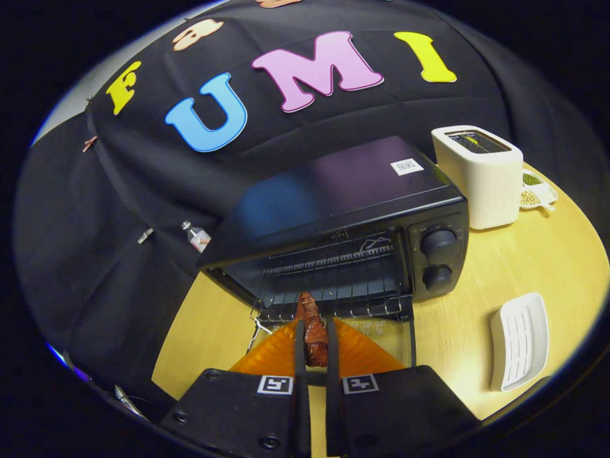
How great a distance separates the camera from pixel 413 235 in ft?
0.54

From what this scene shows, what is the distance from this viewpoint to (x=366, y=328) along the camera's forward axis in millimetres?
261

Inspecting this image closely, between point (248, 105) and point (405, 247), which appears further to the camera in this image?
point (248, 105)

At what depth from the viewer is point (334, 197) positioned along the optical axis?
0.712 feet

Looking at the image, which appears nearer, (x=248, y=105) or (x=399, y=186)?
(x=399, y=186)

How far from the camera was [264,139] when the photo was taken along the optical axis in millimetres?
641

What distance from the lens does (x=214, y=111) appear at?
0.57m

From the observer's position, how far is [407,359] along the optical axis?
0.634ft

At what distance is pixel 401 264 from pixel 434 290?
2.52 inches

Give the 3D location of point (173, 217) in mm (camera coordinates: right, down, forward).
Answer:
(-605, -65, 816)

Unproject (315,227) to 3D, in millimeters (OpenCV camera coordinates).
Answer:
(10, -2, 192)

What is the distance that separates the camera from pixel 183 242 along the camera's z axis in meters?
0.87

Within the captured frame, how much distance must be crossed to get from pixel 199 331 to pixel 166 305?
1.881 ft

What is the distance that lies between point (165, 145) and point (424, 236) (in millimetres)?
928

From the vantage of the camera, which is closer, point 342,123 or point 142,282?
point 342,123

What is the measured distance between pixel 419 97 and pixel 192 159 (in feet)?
2.82

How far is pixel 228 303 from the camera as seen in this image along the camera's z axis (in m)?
0.45

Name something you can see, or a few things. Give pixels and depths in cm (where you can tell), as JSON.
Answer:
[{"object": "white toaster", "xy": [482, 178], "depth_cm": 21.3}, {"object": "pale wooden counter", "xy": [536, 267]}, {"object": "black toaster oven", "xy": [345, 216], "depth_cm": 18.2}, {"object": "food", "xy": [312, 327]}, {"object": "white ridged tray", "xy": [520, 340]}, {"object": "wire rack", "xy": [340, 280]}]
